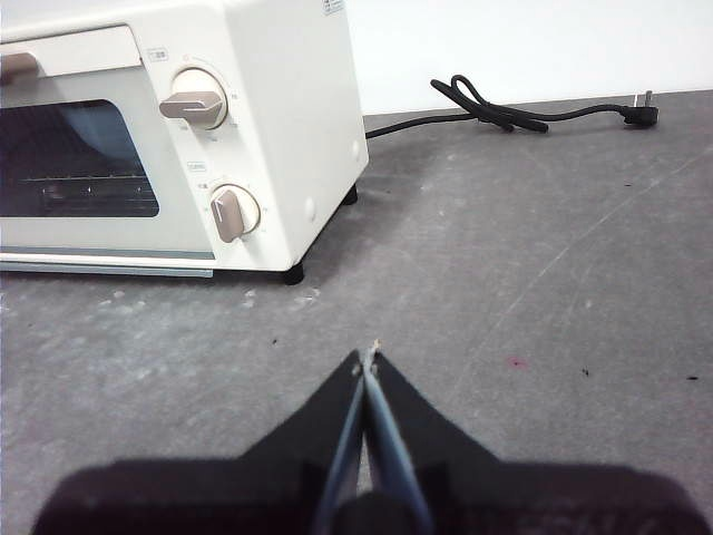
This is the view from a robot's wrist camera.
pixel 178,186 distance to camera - 35.3 cm
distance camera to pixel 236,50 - 28.7 cm
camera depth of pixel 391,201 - 50.6 cm
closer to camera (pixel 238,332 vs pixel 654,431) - Pixel 654,431
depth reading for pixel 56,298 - 43.5 cm
